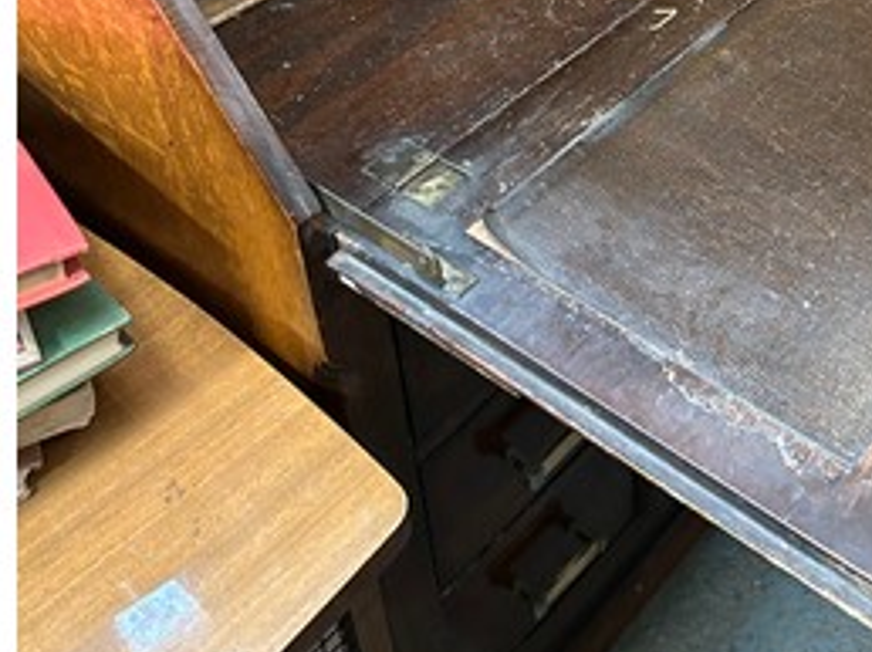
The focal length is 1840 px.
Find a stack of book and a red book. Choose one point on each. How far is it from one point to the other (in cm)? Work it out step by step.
Stack of book: pixel (55, 322), depth: about 92.9 cm
Red book: pixel (45, 238), depth: about 91.6 cm
Difference across the image: about 4.4 cm
Depth difference = 92.9 - 91.6 = 1.3 cm
Straight-line distance = sqrt(difference across the image^2 + depth difference^2) = sqrt(4.4^2 + 1.3^2) = 4.6 cm
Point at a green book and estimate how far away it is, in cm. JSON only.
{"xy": [72, 342], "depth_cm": 92.1}
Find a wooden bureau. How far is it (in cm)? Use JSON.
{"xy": [478, 32], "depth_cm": 110.3}
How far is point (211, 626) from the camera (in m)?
0.877
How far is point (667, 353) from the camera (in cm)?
88.5
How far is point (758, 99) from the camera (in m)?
1.046
